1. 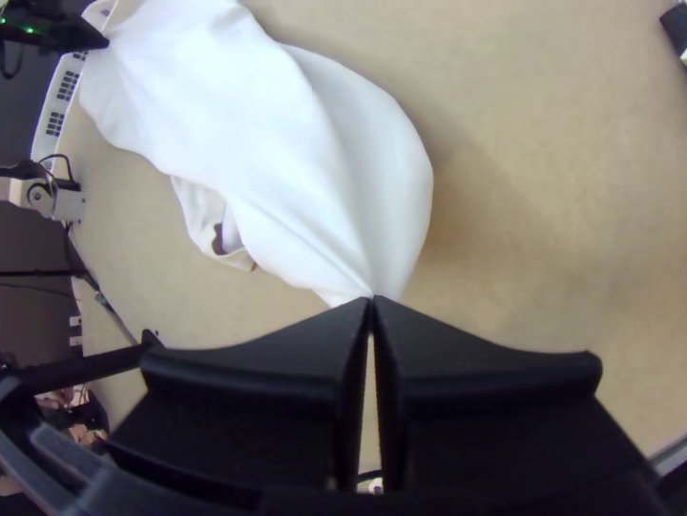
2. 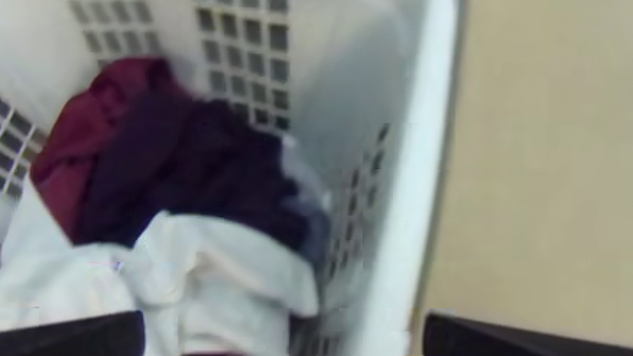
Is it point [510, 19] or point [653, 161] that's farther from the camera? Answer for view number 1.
Point [510, 19]
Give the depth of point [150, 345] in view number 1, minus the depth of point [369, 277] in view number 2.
127 mm
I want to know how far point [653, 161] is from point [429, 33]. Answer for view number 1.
Approx. 201 mm
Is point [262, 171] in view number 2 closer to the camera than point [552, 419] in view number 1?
Nope
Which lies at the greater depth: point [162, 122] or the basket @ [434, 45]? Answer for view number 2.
Point [162, 122]
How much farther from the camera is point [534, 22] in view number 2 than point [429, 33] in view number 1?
60 mm
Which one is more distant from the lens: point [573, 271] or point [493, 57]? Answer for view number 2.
Point [493, 57]
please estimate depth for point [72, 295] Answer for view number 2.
Approx. 287 mm
